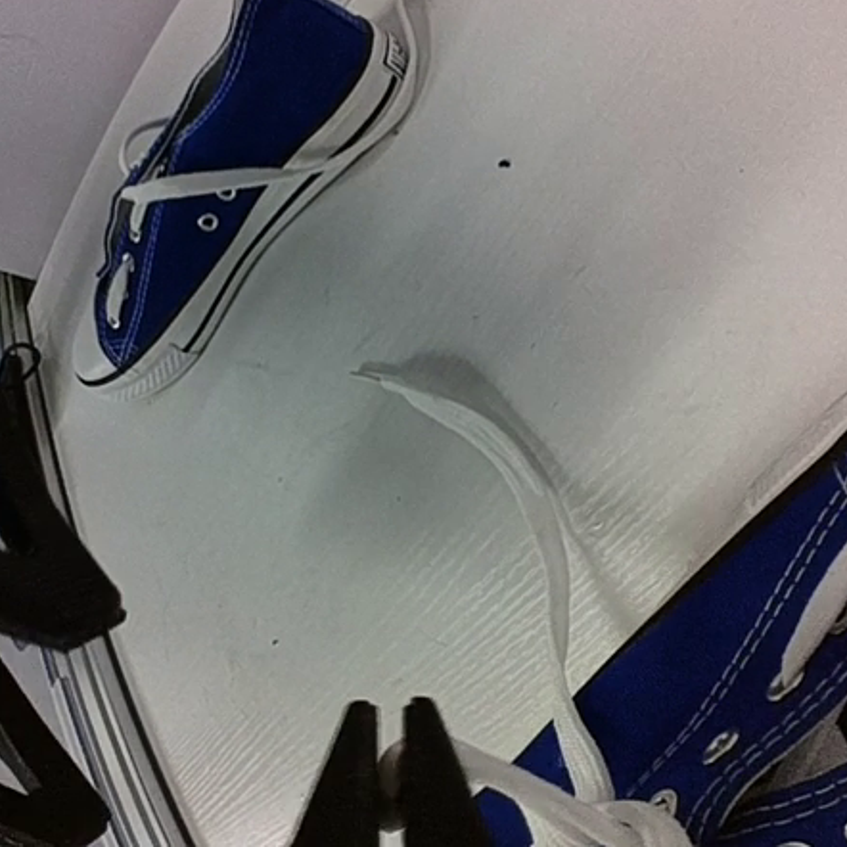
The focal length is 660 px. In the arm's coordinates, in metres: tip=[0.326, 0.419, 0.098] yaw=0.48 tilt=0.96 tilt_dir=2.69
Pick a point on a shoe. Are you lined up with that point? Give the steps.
Shoe: at (307, 85)
Where the gripper would land if lowered straight down: (628, 641)
Error right in the image ≈ -0.087 m
Error up in the image ≈ 0.197 m
Image right, in the arm's axes = (cos(yaw), sin(yaw)) = (cos(0.48), sin(0.48)) = (0.887, 0.462)
Image up, in the arm's axes = (-sin(yaw), cos(yaw)) = (-0.462, 0.887)
Move = error right × image right + error up × image up = -0.087 × (0.887, 0.462) + 0.197 × (-0.462, 0.887) = (-0.168, 0.135) m
Goal = tip + move = (0.326, 0.419) + (-0.168, 0.135) = (0.158, 0.554) m
Distance to move = √((-0.168)² + 0.135²) = 0.216 m
Lined up (within 0.02 m)? 0.216 ≥ 0.02, so no
